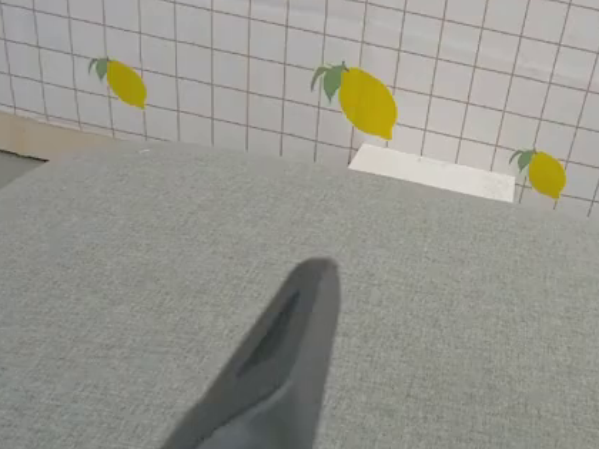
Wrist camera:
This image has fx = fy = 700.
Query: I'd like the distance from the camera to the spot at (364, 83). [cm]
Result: approx. 95.1 centimeters
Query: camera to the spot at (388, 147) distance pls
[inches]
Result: approx. 38.9 inches
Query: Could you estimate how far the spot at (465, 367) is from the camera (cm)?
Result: approx. 29.6 centimeters
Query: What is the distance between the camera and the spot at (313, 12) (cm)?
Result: approx. 92.3 centimeters
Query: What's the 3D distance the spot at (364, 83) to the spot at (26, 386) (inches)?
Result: approx. 29.0 inches
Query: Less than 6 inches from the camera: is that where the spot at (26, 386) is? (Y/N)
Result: N
